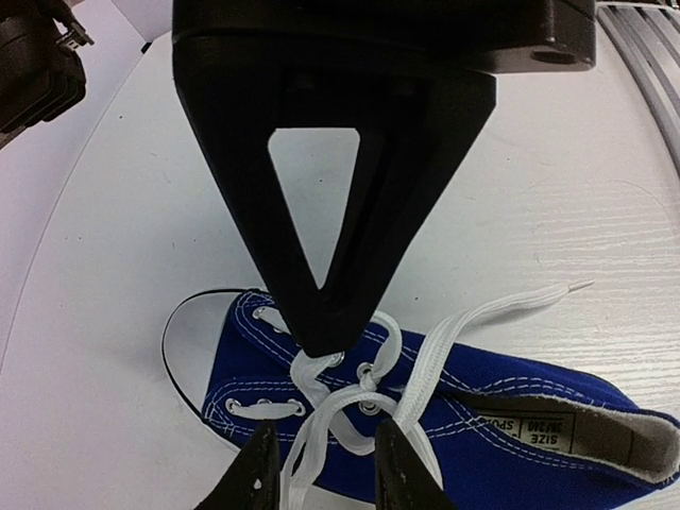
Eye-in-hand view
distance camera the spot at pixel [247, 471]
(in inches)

2.6 inches

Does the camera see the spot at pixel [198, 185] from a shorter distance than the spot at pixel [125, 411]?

No

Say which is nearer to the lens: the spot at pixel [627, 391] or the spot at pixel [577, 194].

The spot at pixel [627, 391]

